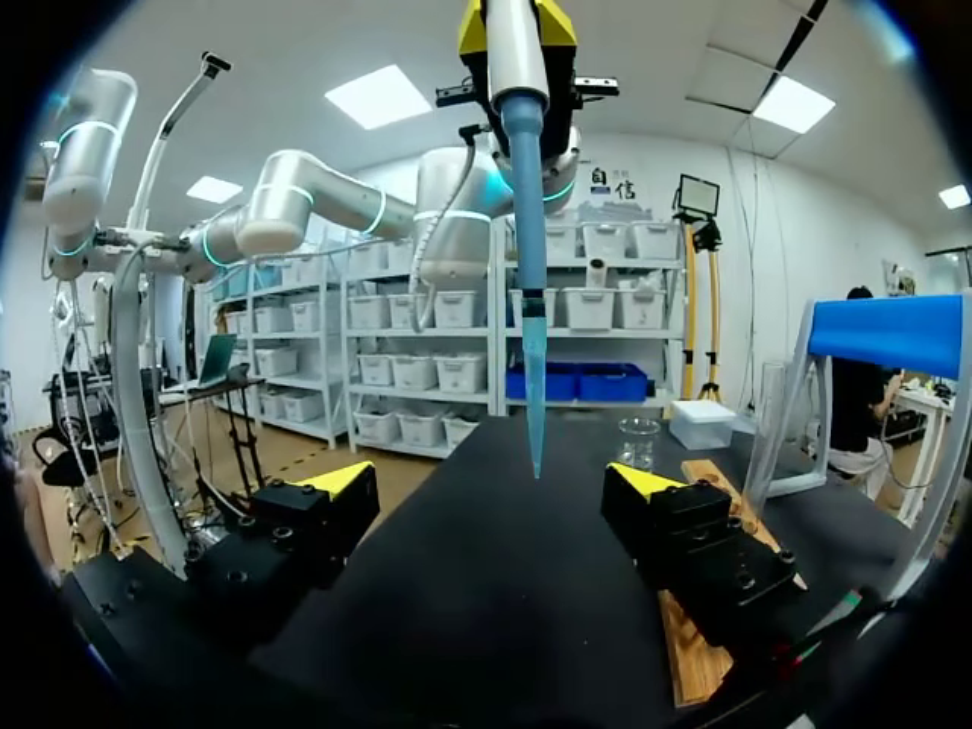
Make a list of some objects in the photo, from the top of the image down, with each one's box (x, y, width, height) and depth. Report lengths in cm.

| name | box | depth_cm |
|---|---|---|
| white storage bin | [629, 222, 50, 38] | 166.5 |
| white storage bin | [582, 223, 45, 37] | 178.6 |
| white storage bin | [562, 289, 55, 41] | 173.8 |
| white storage bin | [510, 289, 47, 39] | 188.2 |
| white storage bin | [618, 290, 47, 40] | 171.8 |
| white storage bin | [434, 292, 41, 36] | 203.5 |
| white storage bin | [387, 293, 47, 37] | 214.4 |
| white storage bin | [349, 295, 40, 35] | 218.6 |
| white storage bin | [290, 301, 30, 32] | 230.8 |
| white storage bin | [255, 305, 38, 28] | 248.8 |
| white storage bin | [255, 348, 43, 29] | 250.6 |
| white storage bin | [434, 354, 52, 39] | 201.4 |
| white storage bin | [358, 354, 35, 33] | 226.6 |
| white storage bin | [390, 355, 47, 35] | 212.5 |
| blue storage bin | [506, 361, 71, 40] | 182.3 |
| blue storage bin | [579, 363, 76, 39] | 175.9 |
| white storage bin | [282, 390, 41, 32] | 253.4 |
| white storage bin | [670, 401, 65, 49] | 48.5 |
| white storage bin | [354, 412, 47, 33] | 218.7 |
| white storage bin | [398, 413, 47, 35] | 217.0 |

